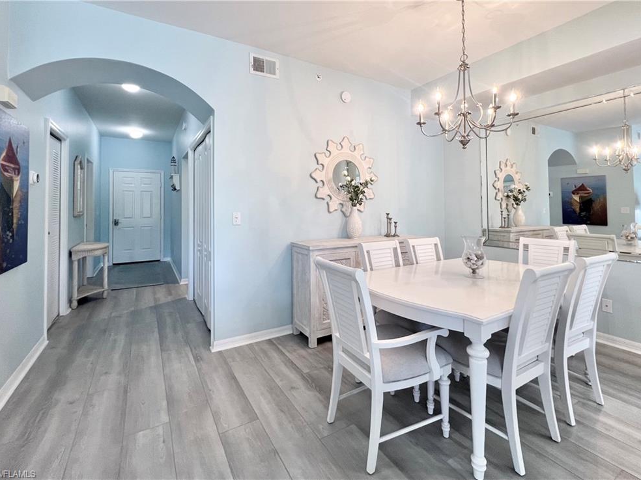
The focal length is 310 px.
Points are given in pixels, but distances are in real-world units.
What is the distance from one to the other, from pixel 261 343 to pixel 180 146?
12.9 feet

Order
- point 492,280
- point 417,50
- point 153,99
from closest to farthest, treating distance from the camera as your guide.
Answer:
point 492,280 < point 417,50 < point 153,99

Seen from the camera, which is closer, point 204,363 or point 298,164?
point 204,363

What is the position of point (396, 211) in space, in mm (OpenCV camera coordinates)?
(960, -367, 3865)

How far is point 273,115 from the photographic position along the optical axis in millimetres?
2967

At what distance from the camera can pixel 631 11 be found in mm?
2217

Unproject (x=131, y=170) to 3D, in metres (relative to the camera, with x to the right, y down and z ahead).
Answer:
(-4.24, -1.57, 6.87)

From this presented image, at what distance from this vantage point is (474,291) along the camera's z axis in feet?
5.51

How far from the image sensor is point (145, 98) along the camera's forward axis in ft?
14.5

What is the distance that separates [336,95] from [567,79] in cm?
221

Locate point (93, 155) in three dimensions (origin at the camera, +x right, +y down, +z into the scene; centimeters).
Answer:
(-415, -154, 560)

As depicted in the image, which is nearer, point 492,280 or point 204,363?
point 492,280

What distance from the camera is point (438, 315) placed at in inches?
55.4

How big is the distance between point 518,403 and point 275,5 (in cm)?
320

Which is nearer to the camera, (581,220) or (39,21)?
(39,21)

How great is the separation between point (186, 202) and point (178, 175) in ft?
3.91

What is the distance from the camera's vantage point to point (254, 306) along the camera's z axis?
2.93 metres

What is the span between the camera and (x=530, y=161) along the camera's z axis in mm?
3355

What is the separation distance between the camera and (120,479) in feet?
4.50

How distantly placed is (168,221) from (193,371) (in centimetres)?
579

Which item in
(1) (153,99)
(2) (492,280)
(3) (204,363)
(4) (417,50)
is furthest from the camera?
(1) (153,99)

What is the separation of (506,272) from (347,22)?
2.31 metres

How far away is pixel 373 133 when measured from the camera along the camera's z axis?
3.65 m
